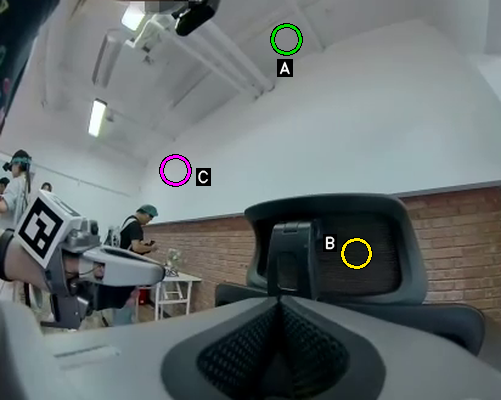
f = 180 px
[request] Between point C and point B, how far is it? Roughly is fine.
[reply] 3.2 m
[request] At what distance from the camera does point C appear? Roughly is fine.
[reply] 3.0 m
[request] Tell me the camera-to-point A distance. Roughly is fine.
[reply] 1.5 m
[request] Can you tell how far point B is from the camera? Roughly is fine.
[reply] 0.2 m
